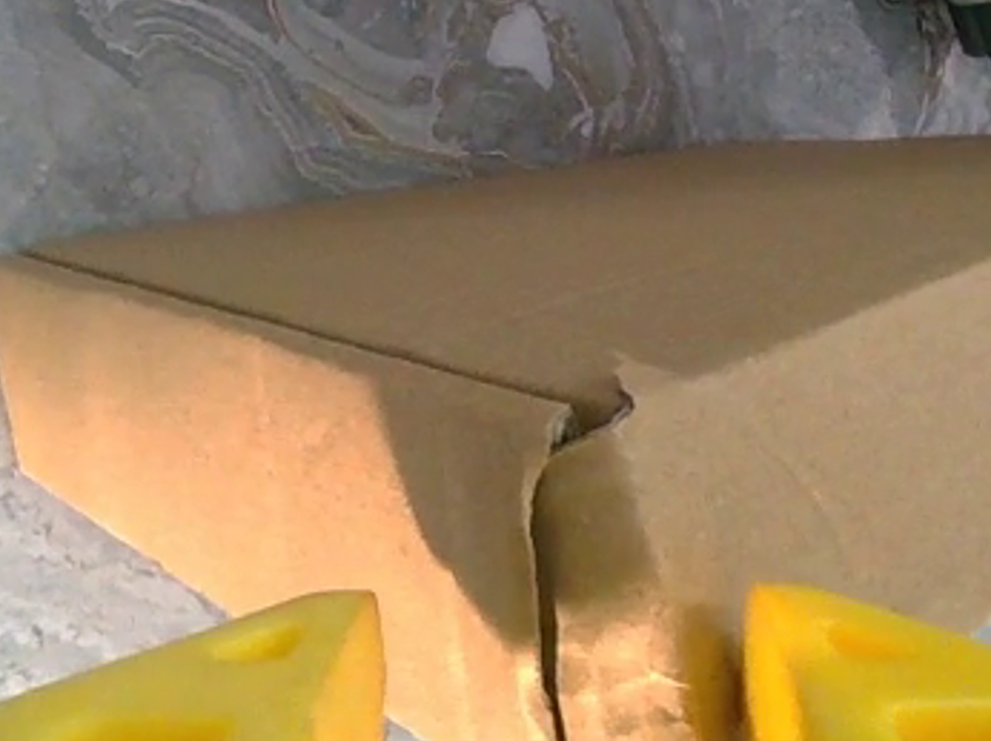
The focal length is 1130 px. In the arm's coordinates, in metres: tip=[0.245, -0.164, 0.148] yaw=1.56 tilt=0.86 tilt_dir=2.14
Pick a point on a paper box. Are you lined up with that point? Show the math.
Paper box: at (548, 410)
Going straight down, the gripper lands at: (466, 613)
Gap right in the image ≈ 0.002 m
Gap up in the image ≈ 0.019 m
Image right, in the arm's axes = (cos(yaw), sin(yaw)) = (cos(1.56), sin(1.56)) = (0.011, 1.000)
Image up, in the arm's axes = (-sin(yaw), cos(yaw)) = (-1.000, 0.011)
Move = gap right × image right + gap up × image up = 0.002 × (0.011, 1.000) + 0.019 × (-1.000, 0.011) = (-0.019, 0.002) m
New position = tip + move = (0.245, -0.164) + (-0.019, 0.002) = (0.226, -0.162) m
Distance to move = √((-0.019)² + 0.002²) = 0.019 m
Lined up (within 0.02 m)? 0.019 < 0.02, so yes
